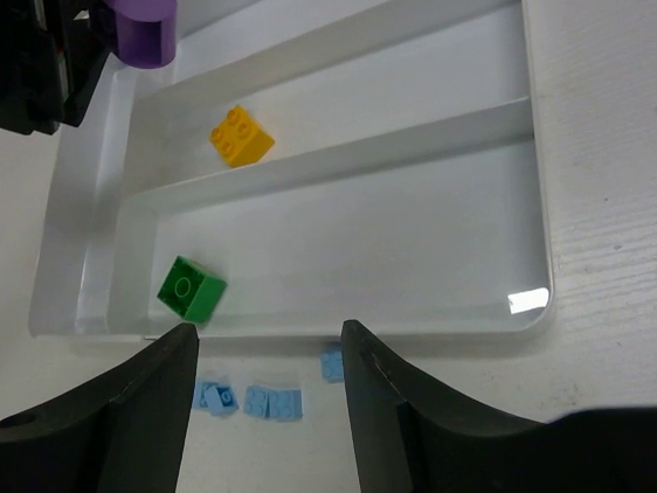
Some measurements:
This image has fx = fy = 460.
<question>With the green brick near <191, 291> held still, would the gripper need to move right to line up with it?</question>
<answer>No</answer>
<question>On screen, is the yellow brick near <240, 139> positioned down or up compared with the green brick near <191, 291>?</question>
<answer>Up</answer>
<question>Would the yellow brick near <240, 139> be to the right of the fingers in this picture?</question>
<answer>No</answer>
